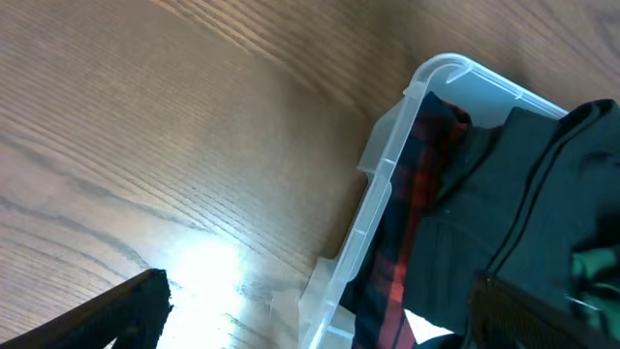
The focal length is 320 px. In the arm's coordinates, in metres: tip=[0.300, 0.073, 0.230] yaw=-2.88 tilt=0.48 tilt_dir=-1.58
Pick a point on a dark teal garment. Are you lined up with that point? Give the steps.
Dark teal garment: at (528, 203)
Going straight down, the gripper lands at: (278, 208)
Error right in the picture ~ 0.162 m
Error up in the picture ~ 0.018 m
Picture right, in the arm's axes = (cos(yaw), sin(yaw)) = (cos(-2.88), sin(-2.88)) = (-0.966, -0.259)
Picture up, in the arm's axes = (-sin(yaw), cos(yaw)) = (0.259, -0.966)
Move = error right * picture right + error up * picture up = 0.162 * (-0.966, -0.259) + 0.018 * (0.259, -0.966) = (-0.152, -0.059) m
Target = tip + move = (0.300, 0.073) + (-0.152, -0.059) = (0.148, 0.014) m
Length of the move = sqrt((-0.152)**2 + (-0.059)**2) = 0.163 m
Lined up (within 0.02 m)? 0.163 >= 0.02, so no
